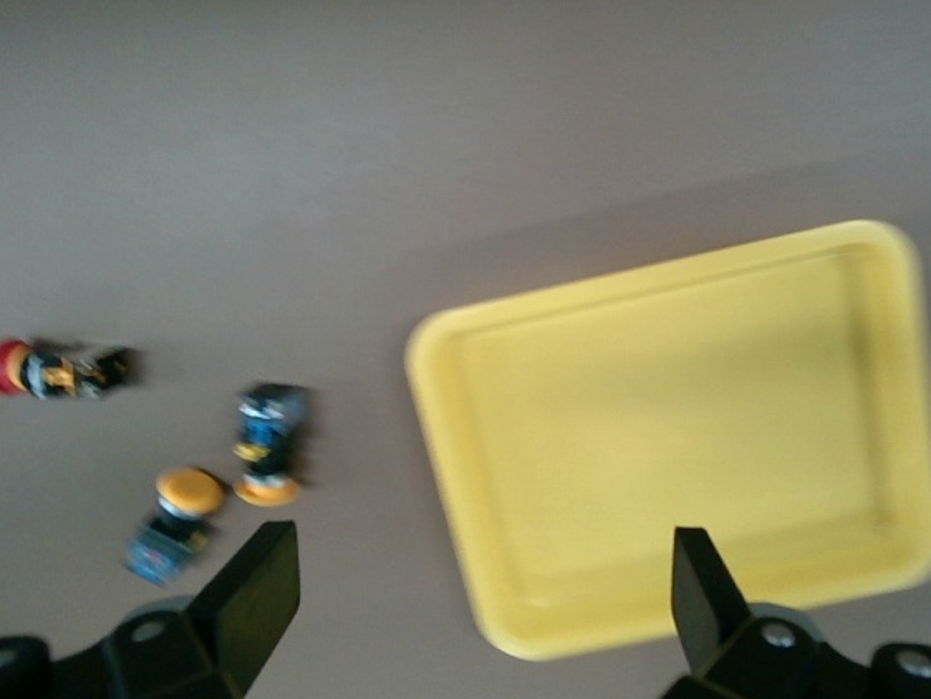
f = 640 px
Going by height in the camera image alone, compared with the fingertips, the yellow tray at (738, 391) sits higher.
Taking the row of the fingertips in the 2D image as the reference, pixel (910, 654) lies below it.
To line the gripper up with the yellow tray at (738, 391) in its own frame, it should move 0.157 metres to the right and 0.033 metres down.
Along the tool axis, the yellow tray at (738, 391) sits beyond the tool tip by 0.284 metres.
